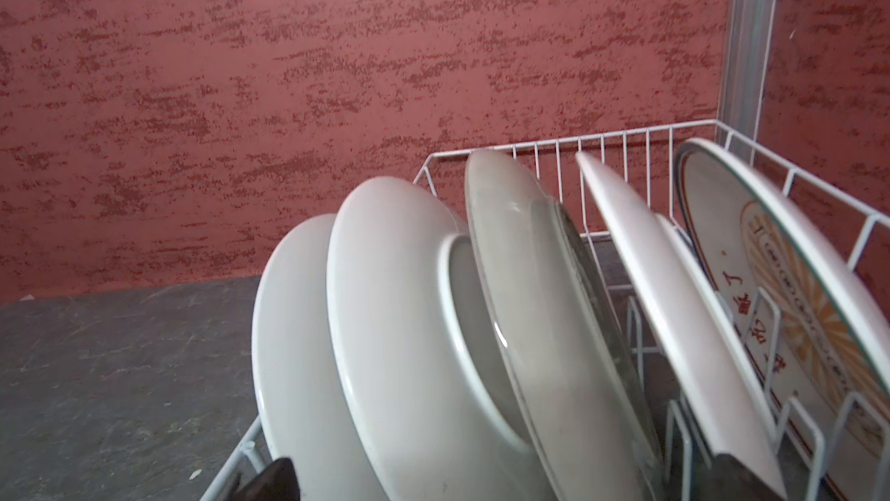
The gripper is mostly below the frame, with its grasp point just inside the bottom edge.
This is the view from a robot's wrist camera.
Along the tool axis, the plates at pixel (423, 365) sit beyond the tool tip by 5.6cm.
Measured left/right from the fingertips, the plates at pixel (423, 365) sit 2.4cm left.
